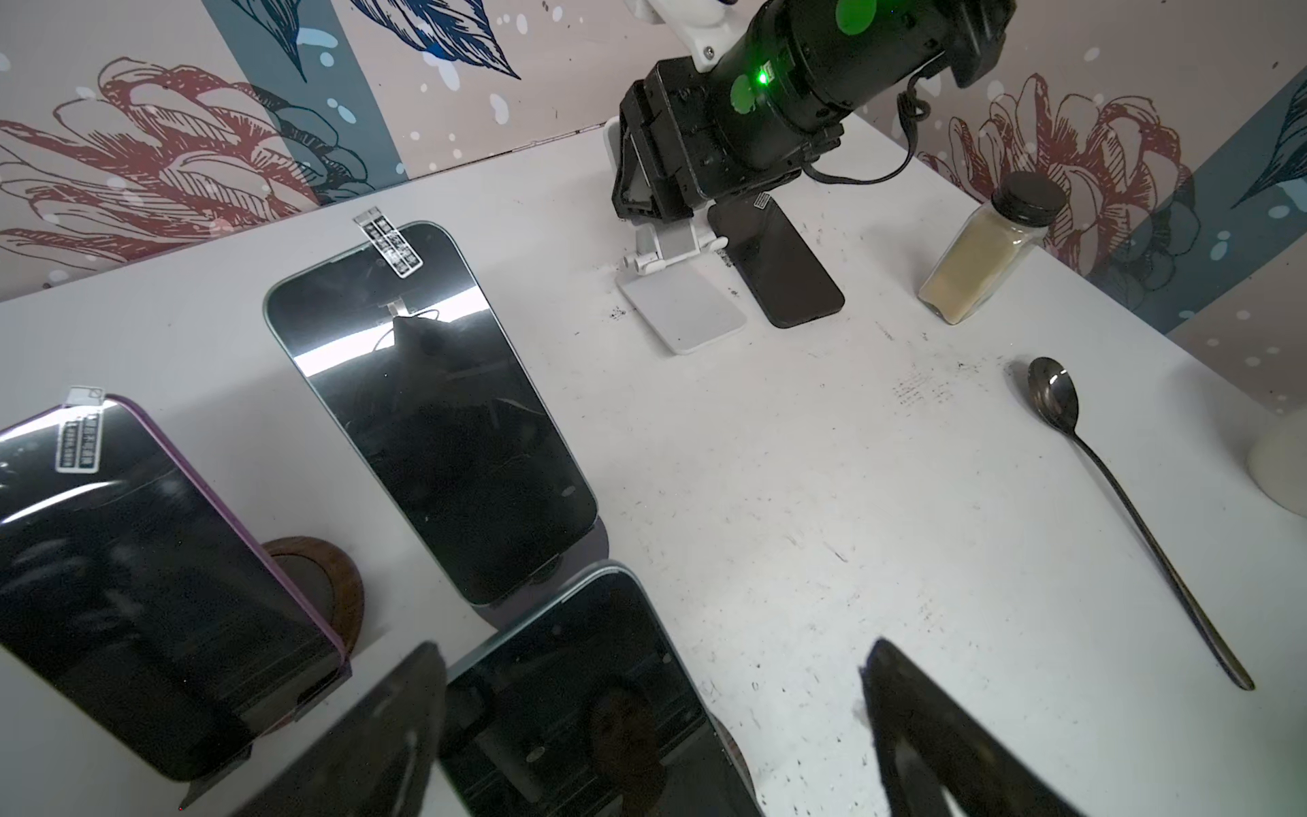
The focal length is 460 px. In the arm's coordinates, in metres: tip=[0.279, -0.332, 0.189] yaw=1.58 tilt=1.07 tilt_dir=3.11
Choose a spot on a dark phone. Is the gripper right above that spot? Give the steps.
Dark phone: at (589, 693)
Where the gripper would land: (638, 684)
Offset right in the picture ≈ -0.016 m
Offset up in the picture ≈ -0.003 m
Picture right, in the arm's axes = (cos(yaw), sin(yaw)) = (cos(1.58), sin(1.58)) = (-0.009, 1.000)
Picture up, in the arm's axes = (-sin(yaw), cos(yaw)) = (-1.000, -0.009)
Move = offset right × picture right + offset up × picture up = -0.016 × (-0.009, 1.000) + (-0.003) × (-1.000, -0.009) = (0.003, -0.016) m
New position = tip + move = (0.279, -0.332) + (0.003, -0.016) = (0.282, -0.348) m
Length of the move = √(0.003² + (-0.016)²) = 0.016 m
Lined up (within 0.02 m)? 0.016 < 0.02, so yes
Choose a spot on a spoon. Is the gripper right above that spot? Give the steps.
Spoon: at (1133, 510)
Where the gripper would land: (638, 684)
Offset right in the picture ≈ 0.338 m
Offset up in the picture ≈ 0.101 m
Picture right, in the arm's axes = (cos(yaw), sin(yaw)) = (cos(1.58), sin(1.58)) = (-0.009, 1.000)
Picture up, in the arm's axes = (-sin(yaw), cos(yaw)) = (-1.000, -0.009)
Move = offset right × picture right + offset up × picture up = 0.338 × (-0.009, 1.000) + 0.101 × (-1.000, -0.009) = (-0.104, 0.337) m
New position = tip + move = (0.279, -0.332) + (-0.104, 0.337) = (0.175, 0.005) m
Length of the move = √((-0.104)² + 0.337²) = 0.353 m
Lined up (within 0.02 m)? 0.353 ≥ 0.02, so no
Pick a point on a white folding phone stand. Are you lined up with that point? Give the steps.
White folding phone stand: at (682, 310)
Where the gripper would land: (638, 684)
Offset right in the picture ≈ 0.039 m
Offset up in the picture ≈ 0.263 m
Picture right, in the arm's axes = (cos(yaw), sin(yaw)) = (cos(1.58), sin(1.58)) = (-0.009, 1.000)
Picture up, in the arm's axes = (-sin(yaw), cos(yaw)) = (-1.000, -0.009)
Move = offset right × picture right + offset up × picture up = 0.039 × (-0.009, 1.000) + 0.263 × (-1.000, -0.009) = (-0.263, 0.037) m
New position = tip + move = (0.279, -0.332) + (-0.263, 0.037) = (0.016, -0.295) m
Length of the move = √((-0.263)² + 0.037²) = 0.266 m
Lined up (within 0.02 m)? 0.266 ≥ 0.02, so no
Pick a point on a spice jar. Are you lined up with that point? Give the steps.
Spice jar: at (990, 248)
Where the gripper would land: (638, 684)
Offset right in the picture ≈ 0.259 m
Offset up in the picture ≈ 0.263 m
Picture right, in the arm's axes = (cos(yaw), sin(yaw)) = (cos(1.58), sin(1.58)) = (-0.009, 1.000)
Picture up, in the arm's axes = (-sin(yaw), cos(yaw)) = (-1.000, -0.009)
Move = offset right × picture right + offset up × picture up = 0.259 × (-0.009, 1.000) + 0.263 × (-1.000, -0.009) = (-0.265, 0.257) m
New position = tip + move = (0.279, -0.332) + (-0.265, 0.257) = (0.014, -0.075) m
Length of the move = √((-0.265)² + 0.257²) = 0.369 m
Lined up (within 0.02 m)? 0.369 ≥ 0.02, so no
